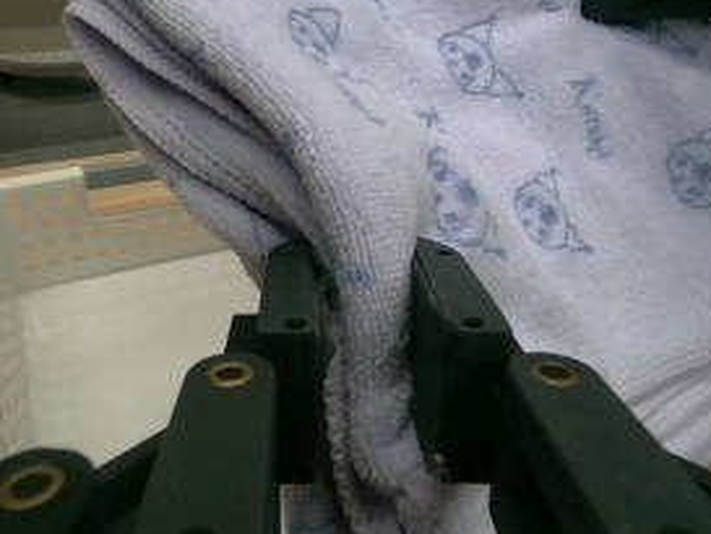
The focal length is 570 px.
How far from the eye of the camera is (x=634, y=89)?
0.182 m

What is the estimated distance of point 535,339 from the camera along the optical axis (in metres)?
0.137

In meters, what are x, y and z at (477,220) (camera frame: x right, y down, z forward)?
(0.028, -0.011, 0.137)

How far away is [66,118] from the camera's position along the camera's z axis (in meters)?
1.594

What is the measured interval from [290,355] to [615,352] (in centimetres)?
10.7

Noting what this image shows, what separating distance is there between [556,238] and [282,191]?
0.093 meters

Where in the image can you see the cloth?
[477,162]

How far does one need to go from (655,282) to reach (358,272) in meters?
0.115

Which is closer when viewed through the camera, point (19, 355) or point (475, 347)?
point (475, 347)

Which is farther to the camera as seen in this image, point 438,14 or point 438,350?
point 438,14

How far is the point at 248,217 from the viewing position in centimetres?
11.3

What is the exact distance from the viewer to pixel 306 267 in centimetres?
9.5

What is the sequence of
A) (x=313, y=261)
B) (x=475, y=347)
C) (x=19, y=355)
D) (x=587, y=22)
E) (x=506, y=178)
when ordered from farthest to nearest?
(x=19, y=355)
(x=587, y=22)
(x=506, y=178)
(x=313, y=261)
(x=475, y=347)

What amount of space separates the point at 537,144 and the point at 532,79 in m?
0.021

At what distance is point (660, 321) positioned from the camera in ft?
0.535

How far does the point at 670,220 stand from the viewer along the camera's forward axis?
177mm

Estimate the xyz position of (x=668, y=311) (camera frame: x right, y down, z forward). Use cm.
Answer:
(8.6, 1.2, 16.6)

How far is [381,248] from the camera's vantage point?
95 mm
